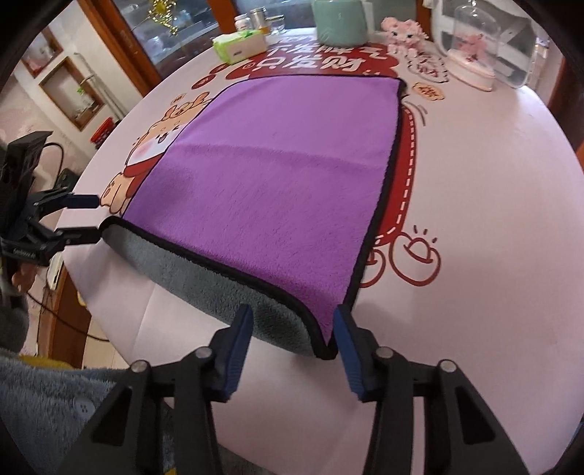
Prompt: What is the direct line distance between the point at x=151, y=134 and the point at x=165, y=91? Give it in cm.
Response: Around 25.3 centimeters.

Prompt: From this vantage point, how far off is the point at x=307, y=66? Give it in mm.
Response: Around 291 millimeters.

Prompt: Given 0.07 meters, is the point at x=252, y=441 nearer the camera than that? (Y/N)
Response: N.

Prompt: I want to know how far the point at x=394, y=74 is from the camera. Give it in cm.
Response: Around 24.7 centimeters.

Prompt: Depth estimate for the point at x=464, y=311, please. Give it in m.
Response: Around 0.127 meters.

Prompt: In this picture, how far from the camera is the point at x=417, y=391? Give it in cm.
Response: Around 6.1 centimeters.

